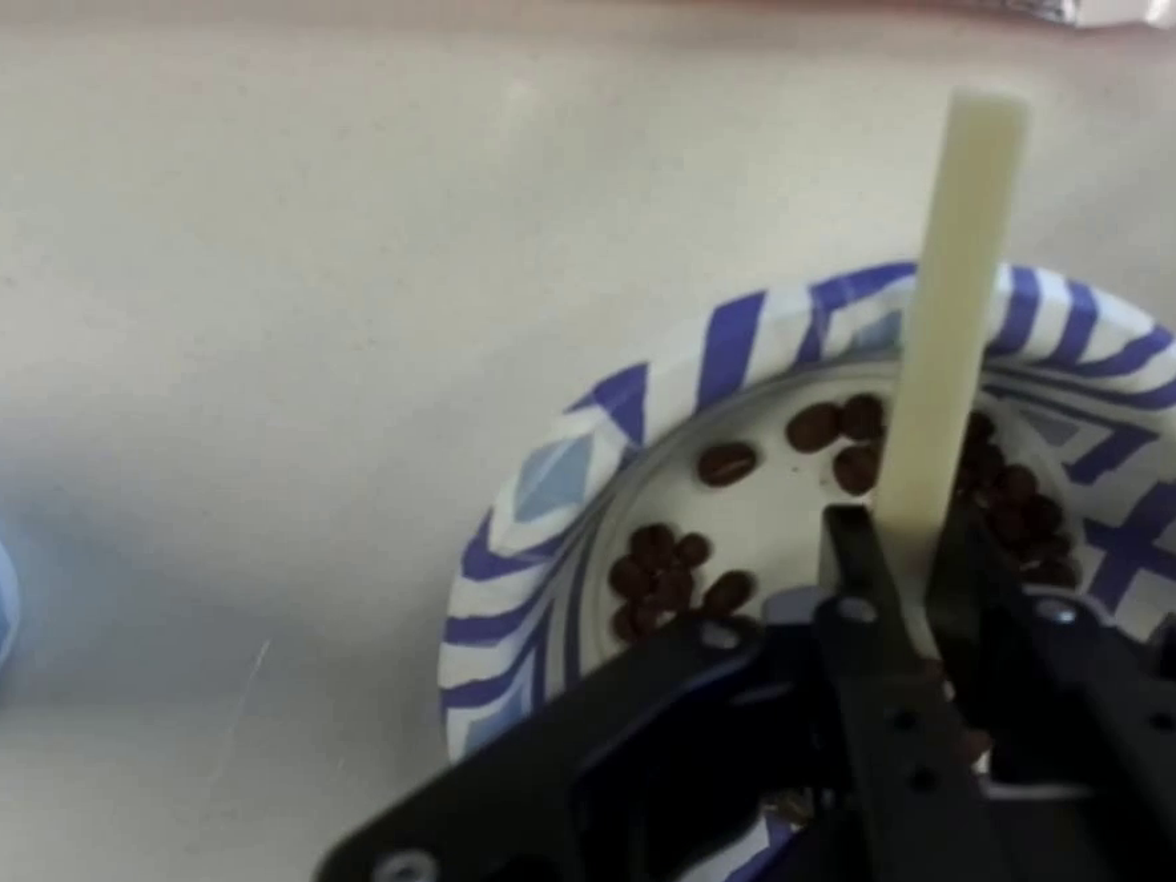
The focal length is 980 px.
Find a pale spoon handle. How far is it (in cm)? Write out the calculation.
Position in the image: (950, 306)
Edge pixels: (900, 364), (978, 377)
Apparent size = sqrt((978 - 900)**2 + (377 - 364)**2) = 79 px
Physical size ~ 1.1 cm
Depth = focal length * physical size / apparent size = 980 * 1.1 / 79 = 13.6 cm
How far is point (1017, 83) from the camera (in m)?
0.162
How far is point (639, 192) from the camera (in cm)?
16.0
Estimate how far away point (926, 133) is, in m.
0.163
